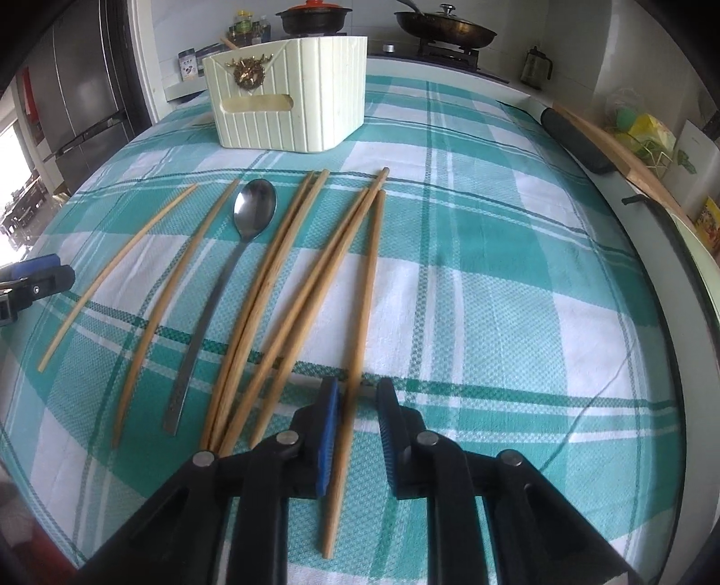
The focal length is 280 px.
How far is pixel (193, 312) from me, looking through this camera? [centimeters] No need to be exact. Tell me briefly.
About 15 centimetres from the camera.
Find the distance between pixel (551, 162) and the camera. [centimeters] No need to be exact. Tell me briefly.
Around 29 centimetres.
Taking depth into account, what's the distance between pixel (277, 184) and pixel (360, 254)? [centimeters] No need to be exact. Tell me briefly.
Close to 11 centimetres.
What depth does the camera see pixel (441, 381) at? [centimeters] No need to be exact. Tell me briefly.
13 centimetres from the camera.
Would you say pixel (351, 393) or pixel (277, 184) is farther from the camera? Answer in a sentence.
It's pixel (277, 184).
